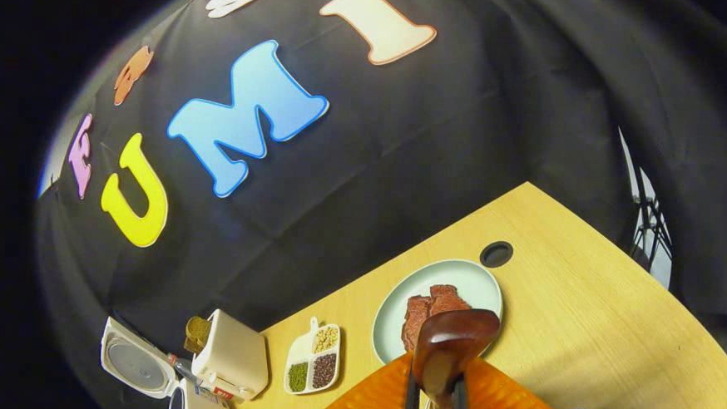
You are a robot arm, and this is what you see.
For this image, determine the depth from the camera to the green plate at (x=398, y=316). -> 0.369 m
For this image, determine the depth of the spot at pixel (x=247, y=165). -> 0.575 m
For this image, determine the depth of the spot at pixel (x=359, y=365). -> 0.338 m
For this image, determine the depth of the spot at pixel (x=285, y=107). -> 0.535 m
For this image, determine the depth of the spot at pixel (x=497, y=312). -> 0.253 m
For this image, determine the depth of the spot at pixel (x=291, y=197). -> 0.598 m
